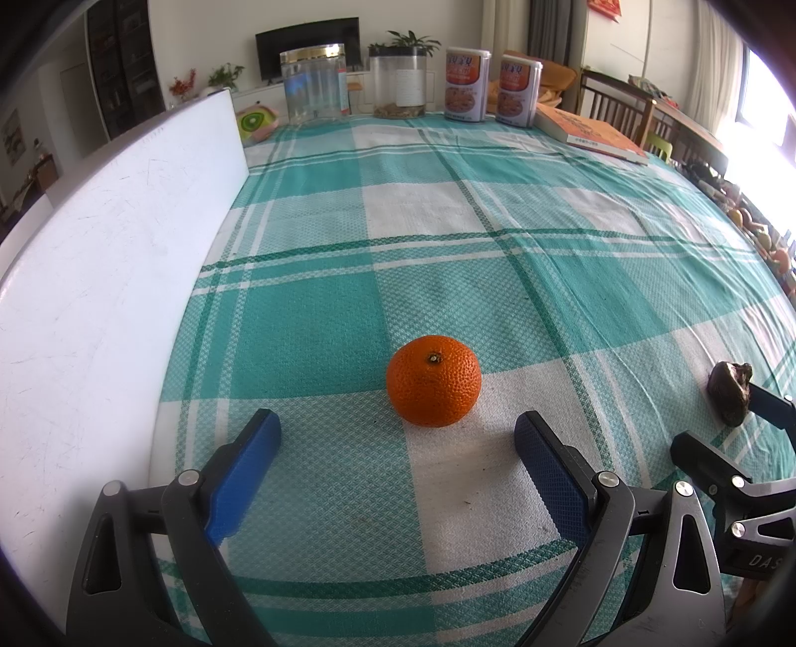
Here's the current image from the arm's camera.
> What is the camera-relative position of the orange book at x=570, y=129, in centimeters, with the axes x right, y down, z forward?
(26.9, -30.5, 33.7)
